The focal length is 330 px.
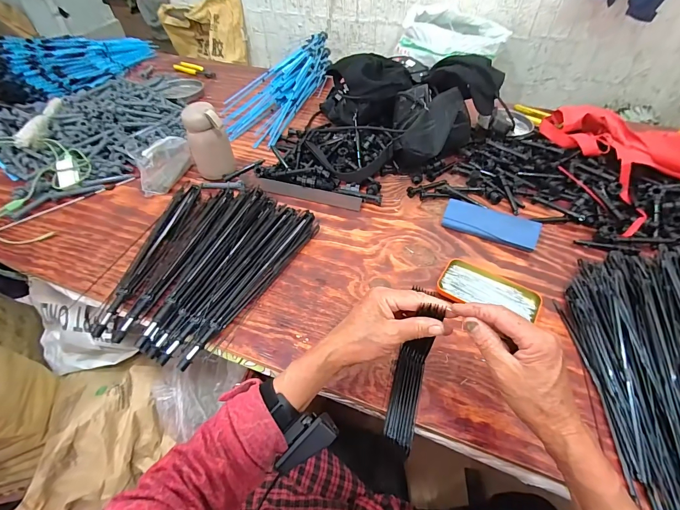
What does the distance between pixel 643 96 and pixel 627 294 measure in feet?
4.683

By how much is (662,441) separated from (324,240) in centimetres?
51.1

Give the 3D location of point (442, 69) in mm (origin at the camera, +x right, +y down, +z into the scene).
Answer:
(230, -413, 746)

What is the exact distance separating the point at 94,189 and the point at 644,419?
987 mm

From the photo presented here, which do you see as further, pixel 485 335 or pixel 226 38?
pixel 226 38

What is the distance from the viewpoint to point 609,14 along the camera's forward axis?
1.228 m

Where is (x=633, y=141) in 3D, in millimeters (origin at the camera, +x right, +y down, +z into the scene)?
(600, -233, 683)

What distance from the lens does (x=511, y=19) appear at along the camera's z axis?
1360 millimetres

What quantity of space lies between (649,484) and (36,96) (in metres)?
1.473

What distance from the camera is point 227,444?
32.2cm

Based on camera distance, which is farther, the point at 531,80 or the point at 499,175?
the point at 531,80

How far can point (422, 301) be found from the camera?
37.0 centimetres

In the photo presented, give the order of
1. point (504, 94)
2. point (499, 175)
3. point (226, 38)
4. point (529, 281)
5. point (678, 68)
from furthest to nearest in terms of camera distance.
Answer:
point (226, 38)
point (504, 94)
point (678, 68)
point (499, 175)
point (529, 281)

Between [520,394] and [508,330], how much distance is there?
0.057 metres

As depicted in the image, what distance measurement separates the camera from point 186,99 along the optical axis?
0.959 meters

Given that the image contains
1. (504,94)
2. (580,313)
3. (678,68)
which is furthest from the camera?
(504,94)

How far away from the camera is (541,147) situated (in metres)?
0.728

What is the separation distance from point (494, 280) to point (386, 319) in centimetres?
25.3

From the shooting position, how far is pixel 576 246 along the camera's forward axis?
58.9cm

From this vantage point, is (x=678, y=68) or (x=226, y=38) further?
(x=226, y=38)

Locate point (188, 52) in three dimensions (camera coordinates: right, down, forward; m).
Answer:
(-0.885, -1.181, 1.951)

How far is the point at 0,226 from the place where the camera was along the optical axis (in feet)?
2.083

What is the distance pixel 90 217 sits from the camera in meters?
0.655
